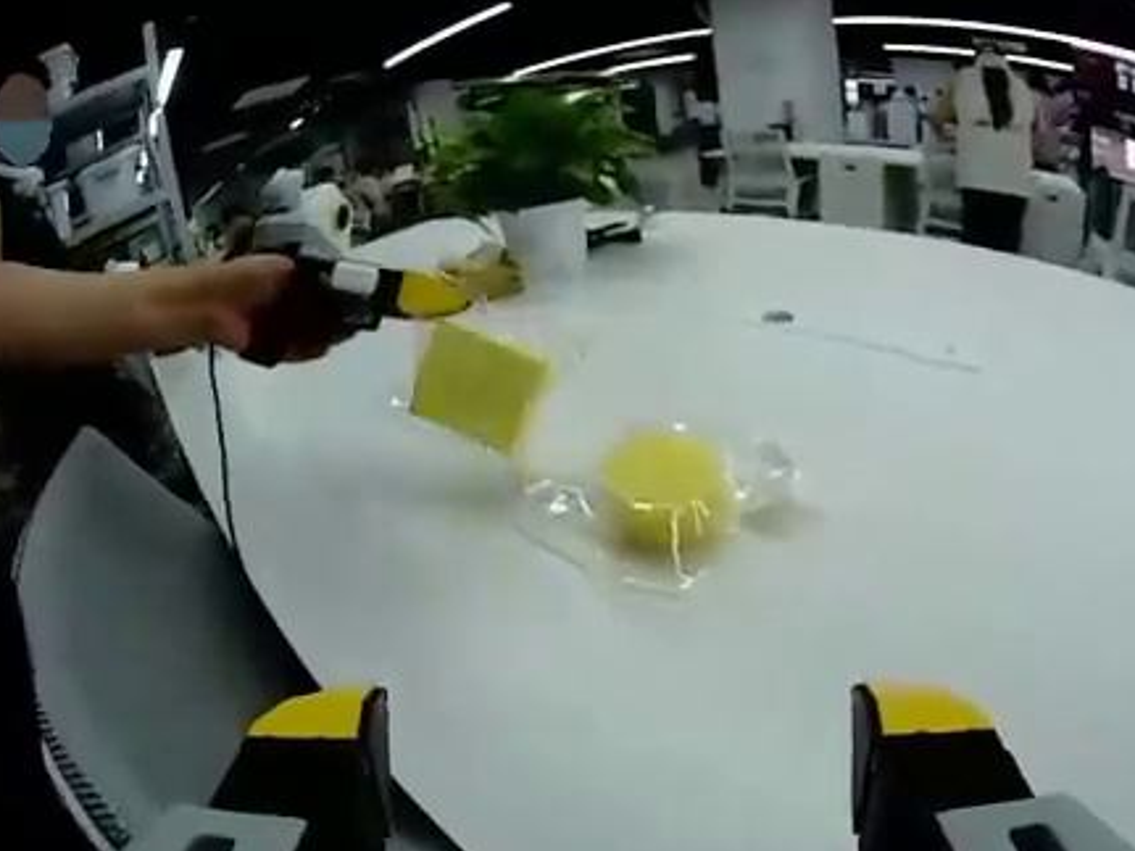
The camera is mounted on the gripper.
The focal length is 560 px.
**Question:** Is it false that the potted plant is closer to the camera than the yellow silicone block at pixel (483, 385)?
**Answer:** yes

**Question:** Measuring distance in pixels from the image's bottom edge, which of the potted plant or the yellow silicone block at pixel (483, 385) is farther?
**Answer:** the potted plant

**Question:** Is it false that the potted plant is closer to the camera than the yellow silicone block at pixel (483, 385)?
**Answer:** yes

